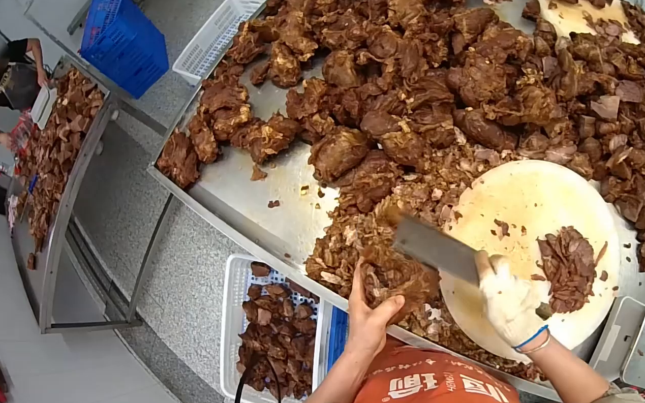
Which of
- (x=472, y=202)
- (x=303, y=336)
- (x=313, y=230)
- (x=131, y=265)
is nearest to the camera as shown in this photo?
(x=472, y=202)

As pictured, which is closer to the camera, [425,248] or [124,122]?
[425,248]

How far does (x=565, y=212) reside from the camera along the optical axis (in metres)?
0.521

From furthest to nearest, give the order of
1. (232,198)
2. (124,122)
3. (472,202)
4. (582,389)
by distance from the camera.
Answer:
1. (124,122)
2. (232,198)
3. (472,202)
4. (582,389)

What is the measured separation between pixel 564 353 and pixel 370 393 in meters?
0.267

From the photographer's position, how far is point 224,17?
1694mm

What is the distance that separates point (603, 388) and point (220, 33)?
229.5 cm

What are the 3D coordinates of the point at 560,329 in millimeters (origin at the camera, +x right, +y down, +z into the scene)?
(475, 279, 472)

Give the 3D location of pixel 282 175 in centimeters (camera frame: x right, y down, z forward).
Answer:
(-9.5, -6.1, 74.3)

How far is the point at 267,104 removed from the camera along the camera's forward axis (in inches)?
32.21

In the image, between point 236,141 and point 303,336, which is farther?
point 303,336

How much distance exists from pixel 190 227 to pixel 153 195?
0.467 metres

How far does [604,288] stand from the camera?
0.453m

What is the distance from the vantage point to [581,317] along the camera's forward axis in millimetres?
458

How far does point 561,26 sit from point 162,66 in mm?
2863

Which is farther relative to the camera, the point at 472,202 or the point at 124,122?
the point at 124,122

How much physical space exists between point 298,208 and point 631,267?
81.9cm

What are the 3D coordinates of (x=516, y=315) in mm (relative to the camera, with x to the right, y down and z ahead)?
(258, 163, 350)

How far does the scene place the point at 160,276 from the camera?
180.6 centimetres

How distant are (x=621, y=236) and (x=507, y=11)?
73.6 cm

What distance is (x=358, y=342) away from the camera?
380 mm

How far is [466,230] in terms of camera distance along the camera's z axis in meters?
0.580

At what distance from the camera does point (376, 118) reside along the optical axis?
583 mm
